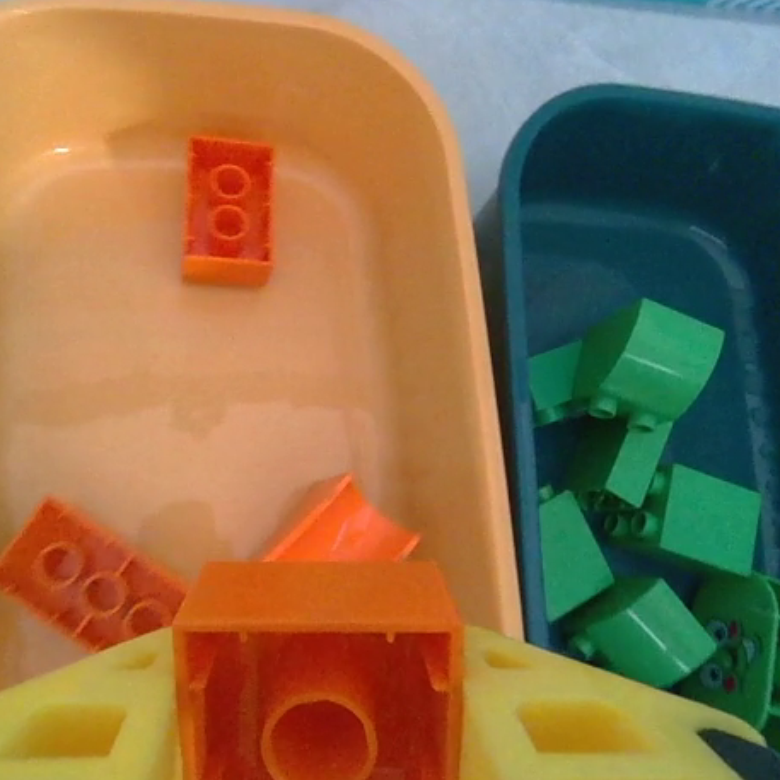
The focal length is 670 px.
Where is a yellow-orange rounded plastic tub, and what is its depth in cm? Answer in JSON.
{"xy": [86, 391], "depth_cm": 23.1}
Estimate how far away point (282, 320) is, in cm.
25.0
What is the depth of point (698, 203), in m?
0.280
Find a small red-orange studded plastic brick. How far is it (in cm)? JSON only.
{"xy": [316, 681], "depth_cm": 8.0}
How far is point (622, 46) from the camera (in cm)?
31.8
